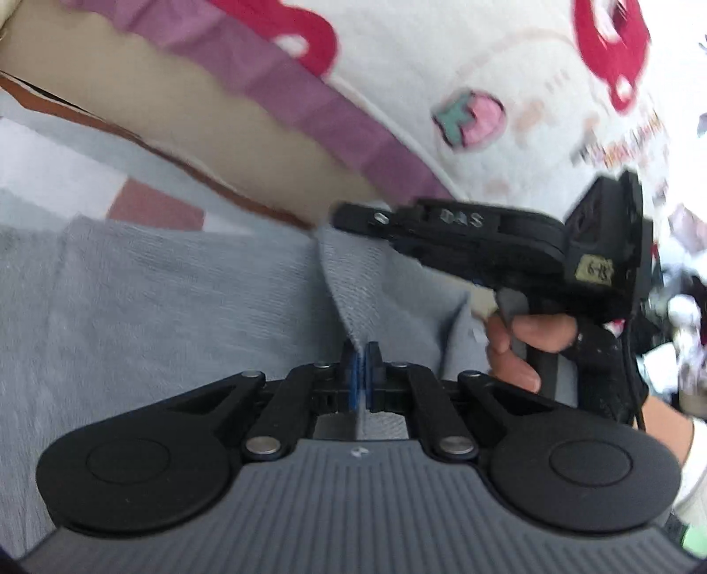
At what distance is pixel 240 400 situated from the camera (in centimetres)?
7.6

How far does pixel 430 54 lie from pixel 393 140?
3.42 inches

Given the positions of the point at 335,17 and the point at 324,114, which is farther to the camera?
the point at 324,114

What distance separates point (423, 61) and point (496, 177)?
0.161 meters

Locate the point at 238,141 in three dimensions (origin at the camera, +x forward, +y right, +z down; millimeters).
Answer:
(247, -101, -112)

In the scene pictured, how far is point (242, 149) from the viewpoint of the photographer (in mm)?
252

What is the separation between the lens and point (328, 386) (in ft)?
0.330

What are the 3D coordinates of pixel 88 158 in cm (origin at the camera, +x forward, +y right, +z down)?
(13.4, -15.8, -6.8)

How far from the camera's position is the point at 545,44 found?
0.706ft

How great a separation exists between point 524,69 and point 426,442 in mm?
324

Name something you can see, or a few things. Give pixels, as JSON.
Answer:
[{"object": "grey knit sweater", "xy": [155, 300]}, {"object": "pink-and-white checked sheet", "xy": [146, 208]}]

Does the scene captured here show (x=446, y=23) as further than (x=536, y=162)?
No

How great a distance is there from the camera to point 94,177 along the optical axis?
13.4cm

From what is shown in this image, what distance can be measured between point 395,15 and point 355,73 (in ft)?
0.196

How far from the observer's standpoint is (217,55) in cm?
18.7

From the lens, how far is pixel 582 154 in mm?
321

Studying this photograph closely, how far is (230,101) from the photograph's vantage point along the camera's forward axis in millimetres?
220
